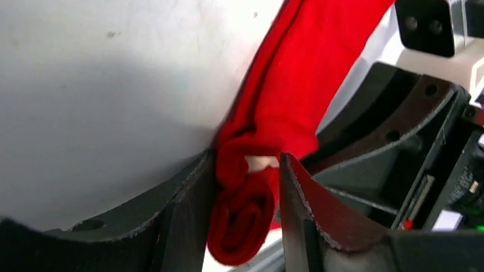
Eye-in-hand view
Fingertips: closer than 4.3 cm to the red sock at 334,29?
no
